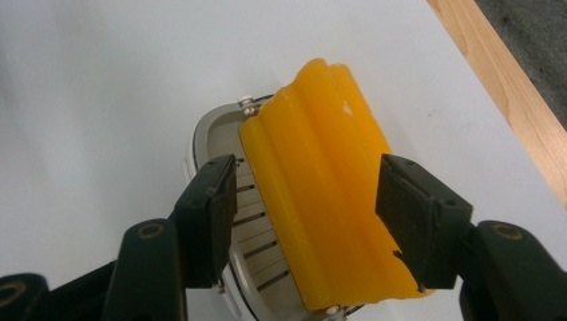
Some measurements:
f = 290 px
**Question:** At which pixel can you see the yellow soap, and how far away, in mm?
**Answer:** column 328, row 186, 144 millimetres

**Question:** Which has the larger distance to the camera, the spot at column 38, row 198 or the spot at column 490, row 246? Reply in plain English.
**Answer:** Between the spot at column 38, row 198 and the spot at column 490, row 246, the one lying at greater depth is the spot at column 38, row 198.

**Question:** Tell me the distance from the camera to the spot at column 145, row 171. Measure in mm. Reply in plain English.
**Answer:** The range from the camera to the spot at column 145, row 171 is 202 millimetres.

